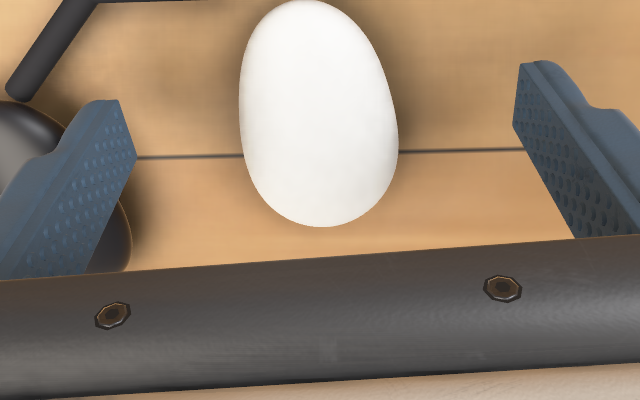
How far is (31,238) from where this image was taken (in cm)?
11.1

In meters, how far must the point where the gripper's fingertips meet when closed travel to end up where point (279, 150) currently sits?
0.016

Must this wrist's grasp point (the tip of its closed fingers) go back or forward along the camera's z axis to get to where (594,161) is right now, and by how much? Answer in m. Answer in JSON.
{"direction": "back", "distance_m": 0.049}

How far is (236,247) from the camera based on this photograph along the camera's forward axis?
222 mm

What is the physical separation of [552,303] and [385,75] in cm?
12.2

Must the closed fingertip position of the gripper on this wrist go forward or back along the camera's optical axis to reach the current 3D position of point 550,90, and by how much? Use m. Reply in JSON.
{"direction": "back", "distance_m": 0.023}

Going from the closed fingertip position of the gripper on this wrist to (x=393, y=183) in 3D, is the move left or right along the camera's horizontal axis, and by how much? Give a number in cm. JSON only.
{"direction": "right", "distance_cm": 2.7}

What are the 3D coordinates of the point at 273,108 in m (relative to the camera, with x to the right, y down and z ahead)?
(-0.013, -0.026, 0.159)

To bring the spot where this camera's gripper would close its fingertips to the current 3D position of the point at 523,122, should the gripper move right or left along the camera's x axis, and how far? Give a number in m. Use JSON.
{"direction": "right", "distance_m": 0.056}

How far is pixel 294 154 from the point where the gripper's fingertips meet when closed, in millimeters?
15

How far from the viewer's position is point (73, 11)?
0.154 meters

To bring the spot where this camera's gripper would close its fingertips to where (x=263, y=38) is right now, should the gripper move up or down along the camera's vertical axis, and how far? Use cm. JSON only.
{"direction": "up", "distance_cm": 1.8}

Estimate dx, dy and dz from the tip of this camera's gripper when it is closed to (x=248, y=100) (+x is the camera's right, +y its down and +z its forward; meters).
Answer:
(-0.020, -0.003, 0.000)

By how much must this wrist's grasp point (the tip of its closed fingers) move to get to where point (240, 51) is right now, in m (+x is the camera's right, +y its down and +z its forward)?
(-0.024, -0.020, 0.011)

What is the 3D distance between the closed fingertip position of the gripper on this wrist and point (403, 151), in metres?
0.045

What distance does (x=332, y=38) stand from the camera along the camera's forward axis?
15.0 cm

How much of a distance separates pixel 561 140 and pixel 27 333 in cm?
11.2

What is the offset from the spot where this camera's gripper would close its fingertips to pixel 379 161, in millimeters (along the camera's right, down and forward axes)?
(19, 13, 10)

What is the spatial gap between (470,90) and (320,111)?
0.055m

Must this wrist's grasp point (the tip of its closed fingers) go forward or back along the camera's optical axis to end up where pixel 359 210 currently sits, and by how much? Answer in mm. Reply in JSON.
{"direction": "forward", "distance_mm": 27}
